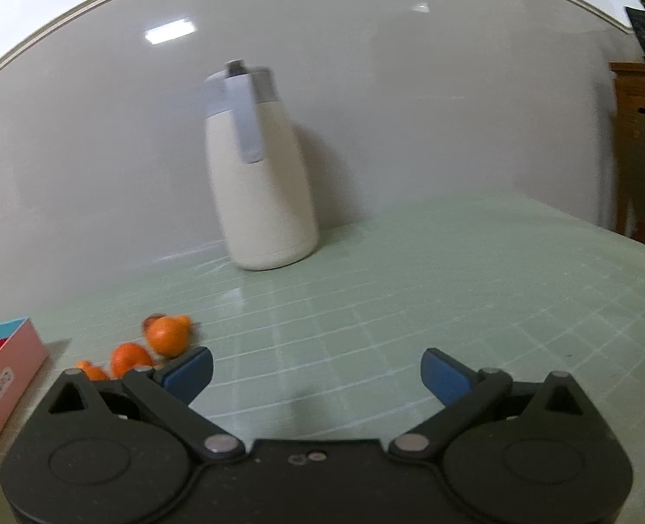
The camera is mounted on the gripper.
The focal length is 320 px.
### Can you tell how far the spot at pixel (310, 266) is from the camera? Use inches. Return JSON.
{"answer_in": 16}

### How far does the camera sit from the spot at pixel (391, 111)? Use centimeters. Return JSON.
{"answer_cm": 50}

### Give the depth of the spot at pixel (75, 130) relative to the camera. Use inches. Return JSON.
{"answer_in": 16}

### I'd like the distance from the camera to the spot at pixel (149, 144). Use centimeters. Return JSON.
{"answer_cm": 45}

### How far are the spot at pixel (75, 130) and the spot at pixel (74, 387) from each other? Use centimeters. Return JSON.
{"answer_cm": 57}

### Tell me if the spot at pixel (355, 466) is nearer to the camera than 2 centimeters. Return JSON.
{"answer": false}

